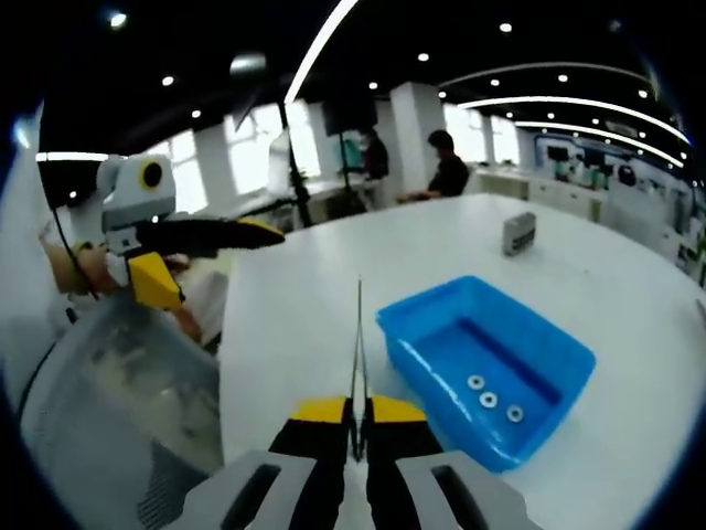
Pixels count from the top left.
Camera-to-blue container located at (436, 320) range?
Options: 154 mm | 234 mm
234 mm
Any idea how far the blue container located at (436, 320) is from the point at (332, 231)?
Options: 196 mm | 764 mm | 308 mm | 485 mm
485 mm
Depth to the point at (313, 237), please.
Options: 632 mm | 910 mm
632 mm
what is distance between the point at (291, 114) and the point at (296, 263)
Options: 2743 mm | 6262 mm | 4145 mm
4145 mm
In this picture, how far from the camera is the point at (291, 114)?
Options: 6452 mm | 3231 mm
3231 mm
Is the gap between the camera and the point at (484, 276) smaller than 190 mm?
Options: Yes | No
No
